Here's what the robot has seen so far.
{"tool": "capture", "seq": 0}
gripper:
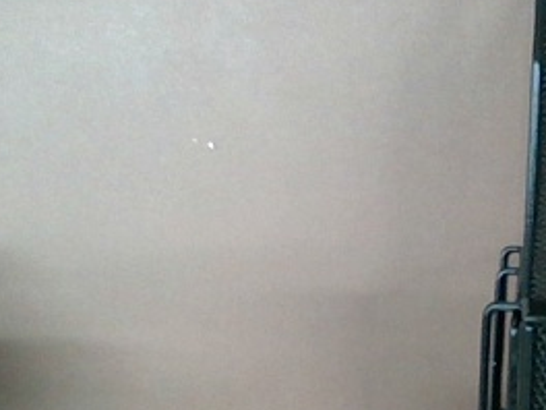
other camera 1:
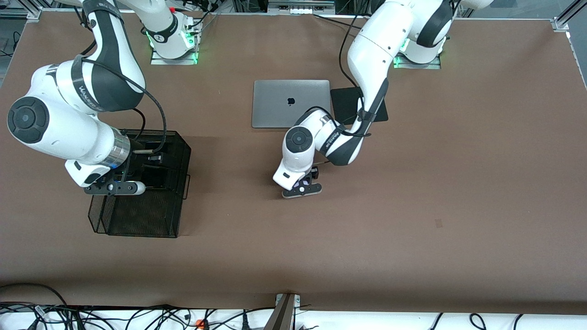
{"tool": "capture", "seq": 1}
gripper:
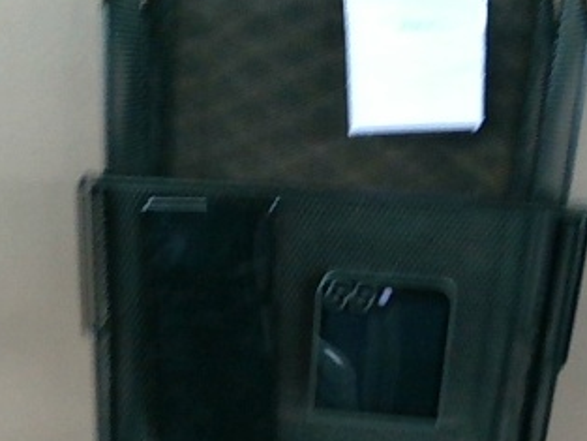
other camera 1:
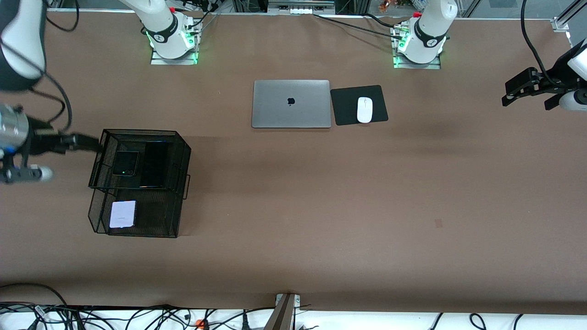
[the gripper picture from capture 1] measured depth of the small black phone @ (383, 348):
39.7 cm
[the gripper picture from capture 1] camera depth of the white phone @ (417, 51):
41.9 cm
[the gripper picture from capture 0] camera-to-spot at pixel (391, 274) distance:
41.9 cm
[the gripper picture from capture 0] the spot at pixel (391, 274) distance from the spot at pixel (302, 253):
4.9 cm
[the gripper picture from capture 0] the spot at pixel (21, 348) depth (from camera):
48.5 cm
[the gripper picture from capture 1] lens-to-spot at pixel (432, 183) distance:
50.6 cm
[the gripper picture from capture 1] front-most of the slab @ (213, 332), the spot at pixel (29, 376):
the slab @ (213, 332)
